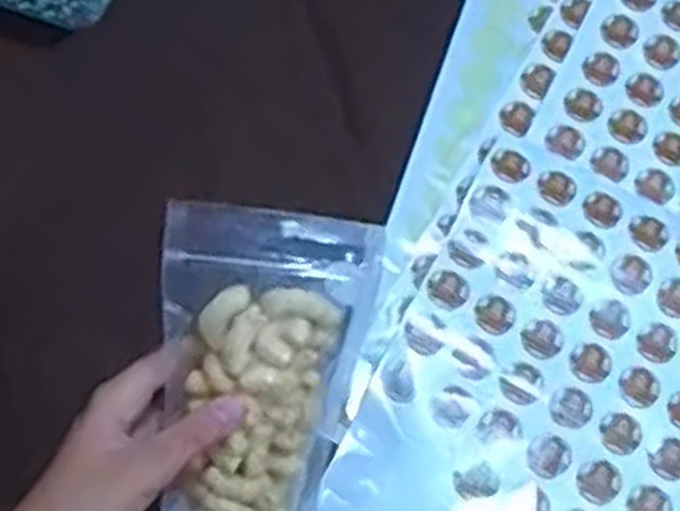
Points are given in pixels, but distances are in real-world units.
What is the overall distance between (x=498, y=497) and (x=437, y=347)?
114 mm

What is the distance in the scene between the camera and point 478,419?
68.2cm

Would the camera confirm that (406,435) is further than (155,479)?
Yes

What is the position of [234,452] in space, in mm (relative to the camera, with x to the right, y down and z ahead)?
(-48, 91, 446)

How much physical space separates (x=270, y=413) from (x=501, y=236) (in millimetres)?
331

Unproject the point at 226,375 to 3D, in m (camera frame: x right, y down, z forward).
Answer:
(-0.051, 0.055, 0.441)

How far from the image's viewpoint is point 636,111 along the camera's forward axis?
78.5cm

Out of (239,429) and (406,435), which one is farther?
(406,435)

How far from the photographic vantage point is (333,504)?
2.149 ft

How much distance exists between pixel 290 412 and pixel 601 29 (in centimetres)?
50.1

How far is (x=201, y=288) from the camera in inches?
17.21

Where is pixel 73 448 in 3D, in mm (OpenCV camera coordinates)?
(-121, 88, 442)

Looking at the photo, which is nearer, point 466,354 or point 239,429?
point 239,429

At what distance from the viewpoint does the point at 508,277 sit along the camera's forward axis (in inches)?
28.32

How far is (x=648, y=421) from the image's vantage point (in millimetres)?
684

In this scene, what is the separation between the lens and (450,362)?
2.272ft

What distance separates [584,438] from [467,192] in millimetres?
201

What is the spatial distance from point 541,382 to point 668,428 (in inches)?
3.81

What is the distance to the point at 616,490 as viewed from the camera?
2.185 ft

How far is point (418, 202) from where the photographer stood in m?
0.734

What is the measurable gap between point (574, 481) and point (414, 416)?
0.397 ft
